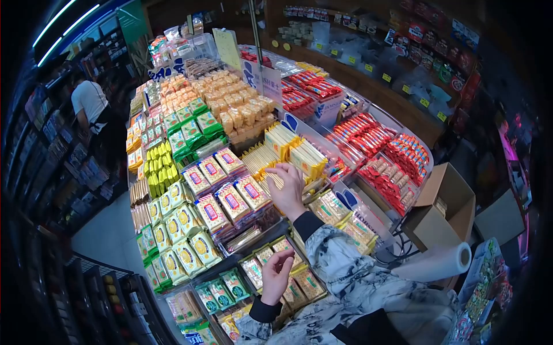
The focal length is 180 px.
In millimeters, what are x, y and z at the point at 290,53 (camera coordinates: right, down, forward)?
(264, -1917, 2477)

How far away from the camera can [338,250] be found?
0.328 metres

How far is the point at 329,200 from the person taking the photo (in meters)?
0.584

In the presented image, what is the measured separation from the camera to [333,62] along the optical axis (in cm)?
195.6

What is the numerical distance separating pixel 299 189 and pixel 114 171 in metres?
2.421

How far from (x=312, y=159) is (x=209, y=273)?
0.550 m

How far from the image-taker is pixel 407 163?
721mm

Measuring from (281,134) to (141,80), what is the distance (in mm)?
4858

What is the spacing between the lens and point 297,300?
44.6cm

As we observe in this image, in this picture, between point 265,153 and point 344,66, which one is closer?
point 265,153

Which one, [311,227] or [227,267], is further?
[227,267]

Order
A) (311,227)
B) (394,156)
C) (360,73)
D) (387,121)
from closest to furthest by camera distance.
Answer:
1. (311,227)
2. (394,156)
3. (387,121)
4. (360,73)

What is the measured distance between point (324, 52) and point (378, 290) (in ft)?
8.395

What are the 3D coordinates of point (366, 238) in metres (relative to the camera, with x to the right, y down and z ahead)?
(0.292, 0.219, 0.476)

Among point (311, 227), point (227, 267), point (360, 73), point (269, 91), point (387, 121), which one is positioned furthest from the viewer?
point (360, 73)

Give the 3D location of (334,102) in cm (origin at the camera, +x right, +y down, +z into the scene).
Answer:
(29.4, -32.2, 78.5)

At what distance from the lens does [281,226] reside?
0.620 meters

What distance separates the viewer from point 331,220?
1.746 feet

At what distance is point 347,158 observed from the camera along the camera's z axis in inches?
28.52

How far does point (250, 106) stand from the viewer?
613 millimetres

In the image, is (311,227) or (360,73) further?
(360,73)

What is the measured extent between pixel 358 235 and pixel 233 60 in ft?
2.870

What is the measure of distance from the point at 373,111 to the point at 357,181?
61.1 centimetres
